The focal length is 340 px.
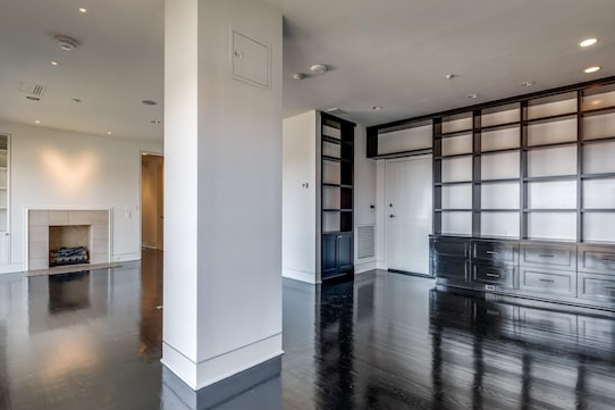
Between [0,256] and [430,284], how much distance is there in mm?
7348

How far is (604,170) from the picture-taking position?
4.19 meters

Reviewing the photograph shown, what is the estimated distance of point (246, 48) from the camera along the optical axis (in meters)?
2.48

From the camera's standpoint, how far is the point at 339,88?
4361 mm

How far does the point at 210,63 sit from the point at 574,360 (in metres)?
3.45

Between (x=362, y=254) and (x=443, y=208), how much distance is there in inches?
65.5

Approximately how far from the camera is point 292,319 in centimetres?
357

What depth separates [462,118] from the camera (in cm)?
538

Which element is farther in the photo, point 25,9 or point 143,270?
point 143,270

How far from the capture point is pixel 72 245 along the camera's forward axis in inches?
283

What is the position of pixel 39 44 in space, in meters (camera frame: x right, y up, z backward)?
(-2.49, 1.48, -3.27)

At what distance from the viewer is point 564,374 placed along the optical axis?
2354 millimetres

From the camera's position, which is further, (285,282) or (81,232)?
(81,232)

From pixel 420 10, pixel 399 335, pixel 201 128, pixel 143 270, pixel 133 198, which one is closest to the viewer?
pixel 201 128

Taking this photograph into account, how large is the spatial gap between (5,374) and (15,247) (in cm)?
501

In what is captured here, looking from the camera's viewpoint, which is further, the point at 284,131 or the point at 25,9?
the point at 284,131

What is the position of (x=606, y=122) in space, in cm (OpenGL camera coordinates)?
(372, 103, -419)

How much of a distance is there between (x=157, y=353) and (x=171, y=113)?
1.88 metres

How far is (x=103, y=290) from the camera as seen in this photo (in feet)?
16.0

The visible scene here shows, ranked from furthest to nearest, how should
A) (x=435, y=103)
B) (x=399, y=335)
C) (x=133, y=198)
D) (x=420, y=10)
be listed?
(x=133, y=198)
(x=435, y=103)
(x=399, y=335)
(x=420, y=10)

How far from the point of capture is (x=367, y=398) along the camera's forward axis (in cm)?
207

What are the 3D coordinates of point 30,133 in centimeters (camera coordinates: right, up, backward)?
(-510, 131, -643)

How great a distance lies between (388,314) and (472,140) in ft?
10.1
